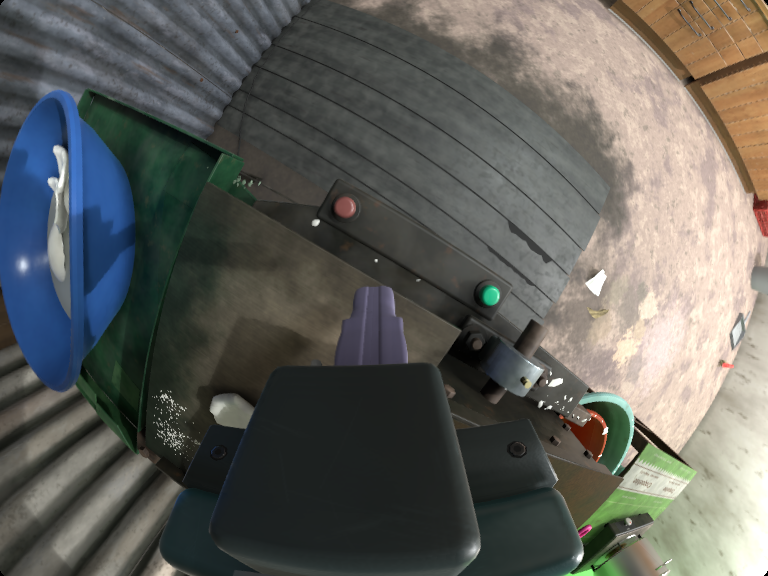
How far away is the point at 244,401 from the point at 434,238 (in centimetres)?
21.8

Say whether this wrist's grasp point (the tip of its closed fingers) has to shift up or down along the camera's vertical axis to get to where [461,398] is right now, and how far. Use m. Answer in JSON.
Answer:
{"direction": "down", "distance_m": 0.074}

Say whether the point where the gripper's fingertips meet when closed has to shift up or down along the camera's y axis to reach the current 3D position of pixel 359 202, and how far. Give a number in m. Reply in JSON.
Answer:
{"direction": "up", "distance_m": 0.076}

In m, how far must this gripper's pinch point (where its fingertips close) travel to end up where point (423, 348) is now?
0.074

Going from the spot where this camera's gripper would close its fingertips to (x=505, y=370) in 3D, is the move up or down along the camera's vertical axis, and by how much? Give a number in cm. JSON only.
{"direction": "down", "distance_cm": 5.6}

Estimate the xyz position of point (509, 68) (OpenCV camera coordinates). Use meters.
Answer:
(0.489, -0.855, 0.815)

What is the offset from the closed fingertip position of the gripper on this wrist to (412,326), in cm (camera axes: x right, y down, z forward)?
(2.7, 2.2, 4.7)

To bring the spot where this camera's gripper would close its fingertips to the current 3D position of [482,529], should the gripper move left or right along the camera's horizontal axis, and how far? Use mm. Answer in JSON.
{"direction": "right", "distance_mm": 23}

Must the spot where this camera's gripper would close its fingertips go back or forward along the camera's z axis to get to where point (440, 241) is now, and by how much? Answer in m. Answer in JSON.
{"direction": "forward", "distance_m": 0.062}

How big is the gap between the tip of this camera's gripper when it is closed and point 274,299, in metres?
0.094

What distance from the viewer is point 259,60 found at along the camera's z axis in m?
0.832

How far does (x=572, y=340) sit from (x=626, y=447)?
60.6 centimetres

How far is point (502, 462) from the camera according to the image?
0.049 meters

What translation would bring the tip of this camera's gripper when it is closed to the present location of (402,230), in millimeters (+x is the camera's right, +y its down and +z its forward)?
(21, -53, 61)

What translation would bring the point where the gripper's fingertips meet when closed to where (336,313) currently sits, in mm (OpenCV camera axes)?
(-31, 13, 47)

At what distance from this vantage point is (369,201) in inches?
8.90

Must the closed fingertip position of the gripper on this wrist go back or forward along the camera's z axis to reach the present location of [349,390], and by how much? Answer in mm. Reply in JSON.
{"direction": "back", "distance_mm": 125}

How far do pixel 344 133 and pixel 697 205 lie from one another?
186.2cm

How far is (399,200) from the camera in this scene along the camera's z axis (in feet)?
3.048

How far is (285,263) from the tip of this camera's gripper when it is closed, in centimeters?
8.5
